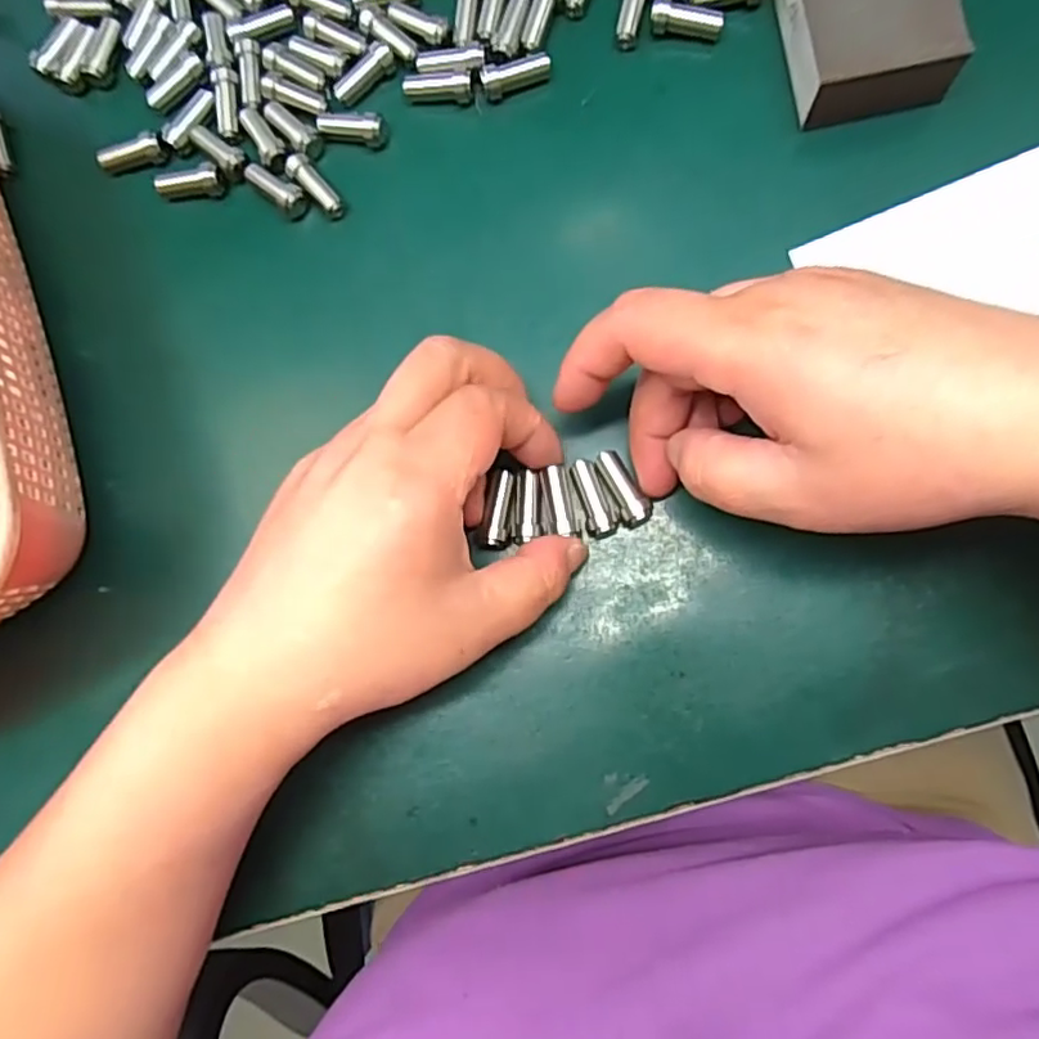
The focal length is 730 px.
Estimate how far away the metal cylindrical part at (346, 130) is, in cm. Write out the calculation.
Edge pixels: (315, 123), (385, 132)
Actual size ≈ 2.7 cm
Apparent size = sqrt((385 - 315)^2 + (132 - 123)^2) = 71 px
Depth = focal length * actual size / apparent size = 730 * 2.7 / 71 = 27.8 cm
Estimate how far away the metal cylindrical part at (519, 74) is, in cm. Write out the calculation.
Edge pixels: (480, 84), (551, 67)
Actual size ≈ 2.8 cm
Apparent size = sqrt((551 - 480)^2 + (84 - 67)^2) = 73 px
Depth = focal length * actual size / apparent size = 730 * 2.8 / 73 = 28.0 cm
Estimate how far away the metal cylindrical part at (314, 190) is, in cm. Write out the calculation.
Edge pixels: (287, 157), (343, 213)
Actual size ≈ 3.1 cm
Apparent size = sqrt((343 - 287)^2 + (213 - 157)^2) = 79 px
Depth = focal length * actual size / apparent size = 730 * 3.1 / 79 = 28.6 cm
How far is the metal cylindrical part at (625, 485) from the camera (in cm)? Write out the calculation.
Edge pixels: (606, 451), (643, 524)
Actual size ≈ 2.9 cm
Apparent size = sqrt((643 - 606)^2 + (524 - 451)^2) = 82 px
Depth = focal length * actual size / apparent size = 730 * 2.9 / 82 = 25.8 cm
